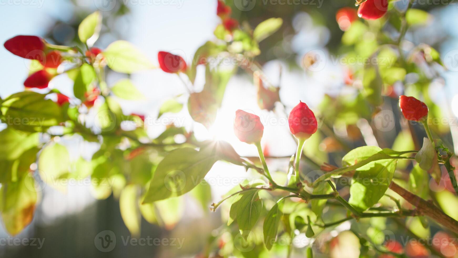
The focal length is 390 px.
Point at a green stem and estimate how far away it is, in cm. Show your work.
Position in the image: (264, 163)
Edges: (256, 142), (274, 185)
Size in the image = sqrt((274 - 256)^2 + (185 - 142)^2) = 47 px
True size ≈ 2.0 cm
Depth = focal length * true size / size in the image = 390 * 2.0 / 47 = 16.6 cm
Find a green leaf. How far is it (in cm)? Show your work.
Position in the image: (358, 163)
Edges: (314, 182), (410, 152)
Size in the image = sqrt((410 - 314)^2 + (182 - 152)^2) = 101 px
True size ≈ 4.1 cm
Depth = focal length * true size / size in the image = 390 * 4.1 / 101 = 15.8 cm
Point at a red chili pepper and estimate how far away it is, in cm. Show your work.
Position in the image: (26, 46)
Edges: (4, 43), (44, 49)
Size in the image = sqrt((44 - 4)^2 + (49 - 43)^2) = 40 px
True size ≈ 2.2 cm
Depth = focal length * true size / size in the image = 390 * 2.2 / 40 = 21.5 cm
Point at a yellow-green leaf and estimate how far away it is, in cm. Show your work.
Position in the image: (126, 58)
Edges: (104, 51), (154, 67)
Size in the image = sqrt((154 - 104)^2 + (67 - 51)^2) = 52 px
True size ≈ 3.2 cm
Depth = focal length * true size / size in the image = 390 * 3.2 / 52 = 24.0 cm
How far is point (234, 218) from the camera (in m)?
0.170
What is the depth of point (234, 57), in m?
0.271
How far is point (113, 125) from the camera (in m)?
0.236
